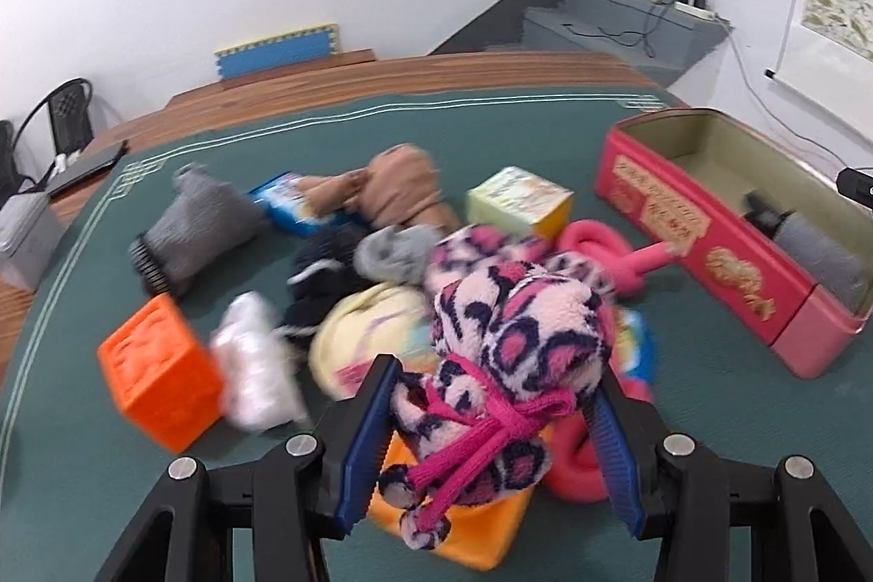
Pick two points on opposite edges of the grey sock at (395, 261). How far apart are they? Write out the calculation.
Real span ≈ 2.7 cm
Endpoints: (393, 282), (400, 229)
Apparent span = √((400 - 393)² + (282 - 229)²) = 53 px
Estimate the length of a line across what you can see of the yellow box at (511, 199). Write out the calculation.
Real span ≈ 6.5 cm
Endpoints: (472, 188), (569, 215)
Apparent span = √((569 - 472)² + (215 - 188)²) = 101 px
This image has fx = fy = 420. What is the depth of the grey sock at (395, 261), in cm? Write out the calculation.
Distance = focal length × real span / apparent span = 420 × 2.7 / 53 = 21.4 cm
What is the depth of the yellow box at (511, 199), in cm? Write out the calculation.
Distance = focal length × real span / apparent span = 420 × 6.5 / 101 = 27.0 cm
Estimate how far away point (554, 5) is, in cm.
190.9
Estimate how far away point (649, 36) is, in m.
1.408
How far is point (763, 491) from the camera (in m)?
0.060
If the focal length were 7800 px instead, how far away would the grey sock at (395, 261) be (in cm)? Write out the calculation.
Distance = focal length × real span / apparent span = 7800 × 2.7 / 53 = 397.4 cm
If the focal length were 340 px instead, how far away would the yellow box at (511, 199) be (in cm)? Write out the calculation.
Distance = focal length × real span / apparent span = 340 × 6.5 / 101 = 21.9 cm
